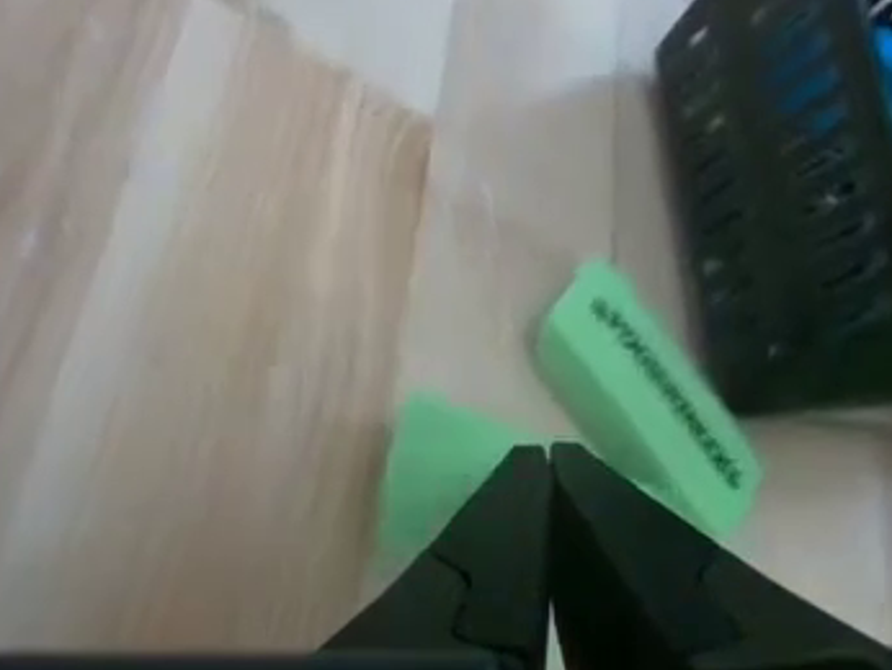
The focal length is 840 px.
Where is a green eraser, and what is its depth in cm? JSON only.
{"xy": [658, 426], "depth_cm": 14.3}
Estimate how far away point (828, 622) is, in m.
0.063
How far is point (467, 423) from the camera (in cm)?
12.7
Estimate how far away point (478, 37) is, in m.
0.159
